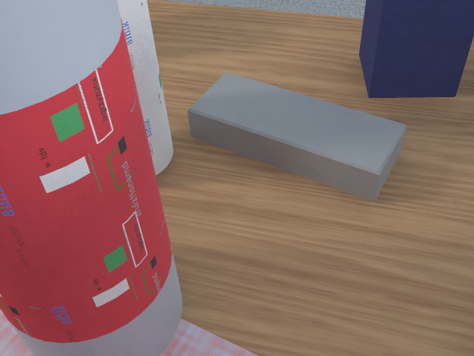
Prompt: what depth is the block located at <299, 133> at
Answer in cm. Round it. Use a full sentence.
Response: The distance between the lens and the block located at <299, 133> is 31 cm.

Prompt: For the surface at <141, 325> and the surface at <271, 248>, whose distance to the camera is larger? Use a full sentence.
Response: Depth comparison of the surface at <141, 325> and the surface at <271, 248>: the farther is the surface at <271, 248>.

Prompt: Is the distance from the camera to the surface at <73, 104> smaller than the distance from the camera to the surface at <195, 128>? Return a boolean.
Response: true

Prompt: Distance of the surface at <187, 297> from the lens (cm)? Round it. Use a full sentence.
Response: From the lens, the surface at <187, 297> is about 27 cm away.

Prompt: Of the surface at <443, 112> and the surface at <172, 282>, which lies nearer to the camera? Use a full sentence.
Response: Out of the surface at <443, 112> and the surface at <172, 282>, closest to the camera is the surface at <172, 282>.

